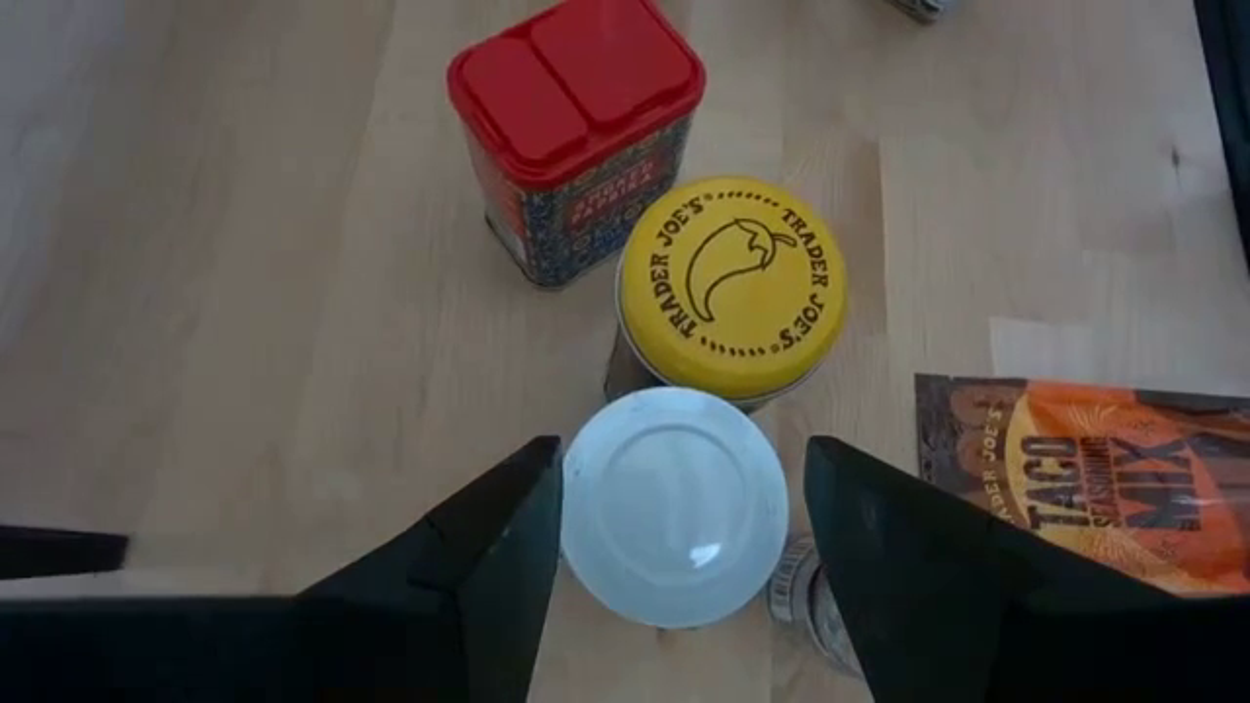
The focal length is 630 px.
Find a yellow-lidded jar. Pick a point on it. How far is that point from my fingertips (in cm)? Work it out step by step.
Where the fingertips would meet: at (688, 468), depth ≈ 11.0 cm
Yellow-lidded jar: at (731, 289), depth ≈ 13.0 cm
Forward = object depth - fingertip depth = 13.0 - 11.0 = 2.0 cm
Right of the fingertips ≈ 1.1 cm
Down from the fingertips ≈ -3.3 cm
Total distance = √(forward² + right² + down²) = √(2.0² + 1.1² + (-3.3)²) = 4.0 cm
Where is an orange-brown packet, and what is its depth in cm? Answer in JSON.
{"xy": [1094, 479], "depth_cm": 22.6}
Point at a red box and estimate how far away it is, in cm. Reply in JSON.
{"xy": [577, 118], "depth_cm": 16.9}
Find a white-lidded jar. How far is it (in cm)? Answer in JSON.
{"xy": [674, 506], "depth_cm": 11.8}
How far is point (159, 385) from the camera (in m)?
0.222
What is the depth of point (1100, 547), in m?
0.220
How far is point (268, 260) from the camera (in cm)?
23.8
